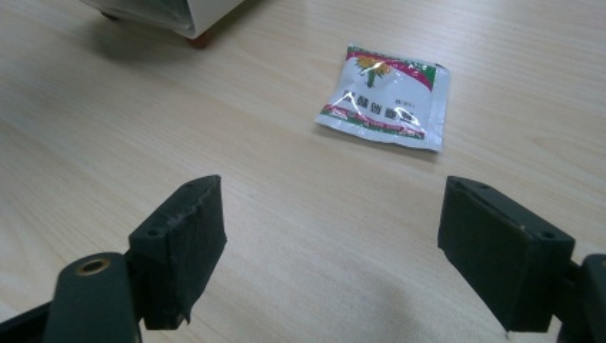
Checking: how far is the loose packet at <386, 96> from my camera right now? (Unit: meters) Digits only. 0.185
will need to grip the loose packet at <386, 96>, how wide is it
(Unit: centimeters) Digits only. 6.6
